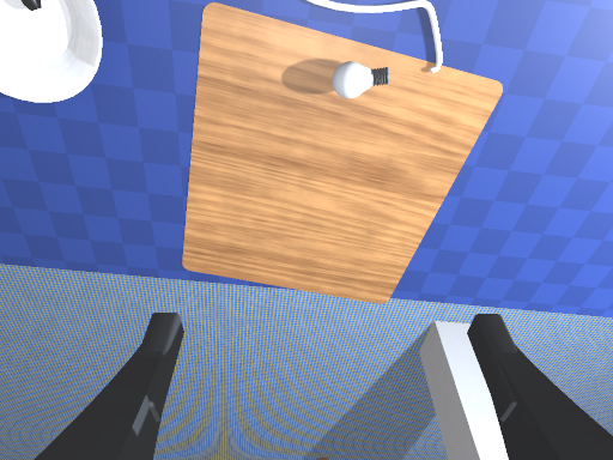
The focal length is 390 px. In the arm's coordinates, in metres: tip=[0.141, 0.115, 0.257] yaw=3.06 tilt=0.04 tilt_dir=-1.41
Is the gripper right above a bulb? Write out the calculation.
Bulb: pixel (357, 78)
Going straight down, the gripper lands at: (313, 62)
Error right in the picture: about 0.042 m
Error up in the picture: about -0.006 m
Picture right, in the arm's axes = (cos(yaw), sin(yaw)) = (cos(3.06), sin(3.06)) = (-0.997, 0.082)
Picture up, in the arm's axes = (-sin(yaw), cos(yaw)) = (-0.082, -0.997)
Move = error right * picture right + error up * picture up = 0.042 * (-0.997, 0.082) + (-0.006) * (-0.082, -0.997) = (-0.041, 0.009) m
Goal = tip + move = (0.141, 0.115) + (-0.041, 0.009) = (0.100, 0.124) m
Length of the move = sqrt((-0.041)^2 + 0.009^2) = 0.042 m
Lined up (within 0.02 m)? 0.042 >= 0.02, so no
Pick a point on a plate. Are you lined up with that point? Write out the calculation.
Plate: pixel (48, 49)
Going straight down, the gripper lands at: (313, 62)
Error right in the picture: about -0.258 m
Error up in the picture: about 0.009 m
Picture right, in the arm's axes = (cos(yaw), sin(yaw)) = (cos(3.06), sin(3.06)) = (-0.997, 0.082)
Picture up, in the arm's axes = (-sin(yaw), cos(yaw)) = (-0.082, -0.997)
Move = error right * picture right + error up * picture up = -0.258 * (-0.997, 0.082) + 0.009 * (-0.082, -0.997) = (0.256, -0.030) m
Goal = tip + move = (0.141, 0.115) + (0.256, -0.030) = (0.397, 0.085) m
Length of the move = sqrt(0.256^2 + (-0.030)^2) = 0.258 m
Lined up (within 0.02 m)? 0.258 >= 0.02, so no
